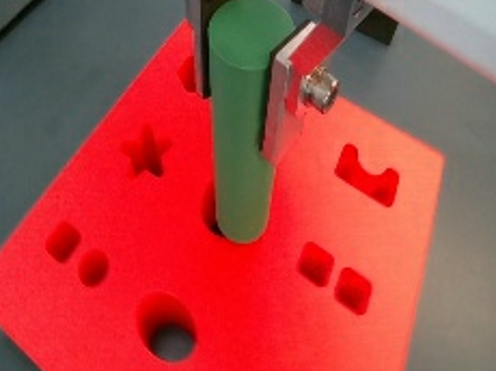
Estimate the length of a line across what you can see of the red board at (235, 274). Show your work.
Real span ≈ 23.0 cm
Edges: (50, 188), (405, 354)
Span in the image = √((405 − 50)² + (354 − 188)²) = 392 px
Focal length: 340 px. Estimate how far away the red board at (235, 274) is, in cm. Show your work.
Distance from the camera = focal length × real span ÷ span in the image = 340 × 23.0 ÷ 392 = 19.9 cm
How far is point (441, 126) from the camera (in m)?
0.325
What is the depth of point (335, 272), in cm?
20.5
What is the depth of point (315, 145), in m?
0.246
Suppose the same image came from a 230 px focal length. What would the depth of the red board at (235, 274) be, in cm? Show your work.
Distance from the camera = focal length × real span ÷ span in the image = 230 × 23.0 ÷ 392 = 13.5 cm
